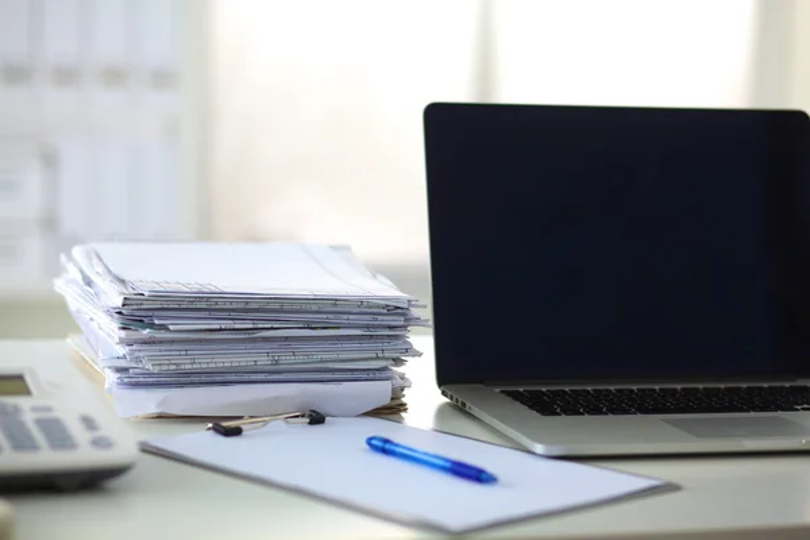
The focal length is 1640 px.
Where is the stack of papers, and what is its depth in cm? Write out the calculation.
Pixel: (239, 327)
Edge pixels: (69, 308), (420, 354)
Span in the image = √((420 - 69)² + (354 - 308)²) = 354 px
True span ≈ 29.3 cm
Distance from the camera = focal length × true span / span in the image = 1640 × 29.3 / 354 = 135.7 cm
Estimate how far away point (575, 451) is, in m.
1.19
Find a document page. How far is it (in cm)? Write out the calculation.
Pixel: (401, 478)
Edge pixels: (146, 442), (672, 486)
Span in the image = √((672 - 146)² + (486 - 442)²) = 528 px
True span ≈ 36.1 cm
Distance from the camera = focal length × true span / span in the image = 1640 × 36.1 / 528 = 112.1 cm
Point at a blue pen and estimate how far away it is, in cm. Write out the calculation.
Pixel: (429, 459)
Edge pixels: (366, 440), (497, 479)
Span in the image = √((497 - 366)² + (479 - 440)²) = 137 px
True span ≈ 9.5 cm
Distance from the camera = focal length × true span / span in the image = 1640 × 9.5 / 137 = 113.7 cm
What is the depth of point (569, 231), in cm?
148.4
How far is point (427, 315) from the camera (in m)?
1.43
